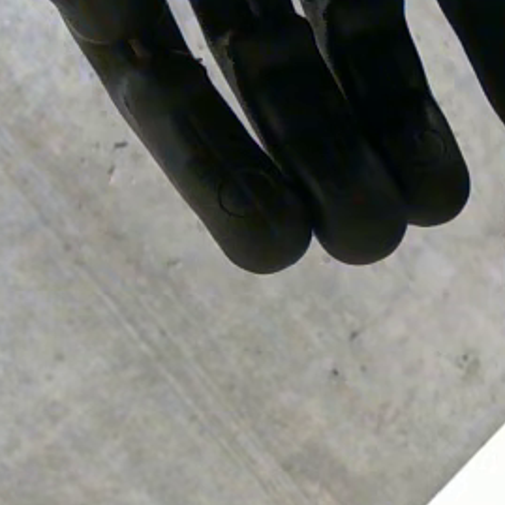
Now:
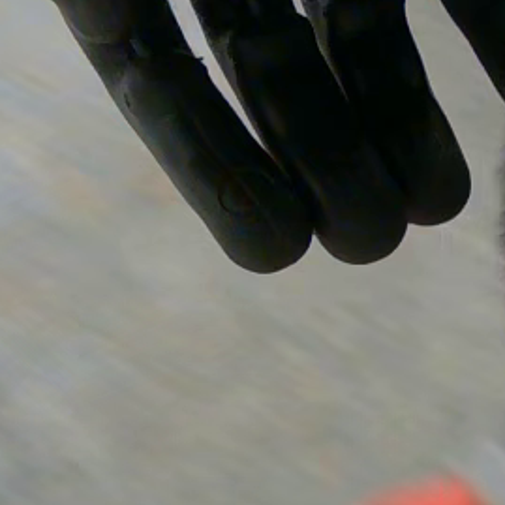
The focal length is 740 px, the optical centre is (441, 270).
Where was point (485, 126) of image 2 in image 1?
[158, 374]
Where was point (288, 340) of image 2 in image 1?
out of view
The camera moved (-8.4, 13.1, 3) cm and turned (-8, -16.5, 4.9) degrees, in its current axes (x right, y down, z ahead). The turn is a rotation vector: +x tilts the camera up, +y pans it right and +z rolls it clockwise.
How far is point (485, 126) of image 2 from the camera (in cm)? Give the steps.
Same point in image 1: (158, 374)
Lens distortion: small
Without the rotation = (158, 374) rotated by (8, 16.5, -4.9) degrees = (390, 280)
Parallax in y = 280 - 126 = 154 px
Pixels from centre = 280 - 270 = 10 px
Depth = (focal length * move down - pixels from centre * move ahead) / parallax = (740 * 13.1 - 10 * 3) / 154 = (9694 - 30) / 154 = 9664 / 154 = 62.8 cm
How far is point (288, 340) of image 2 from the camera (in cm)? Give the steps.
Same point in image 1: out of view, so can't triangulate
Depth ≈ 59.1 cm
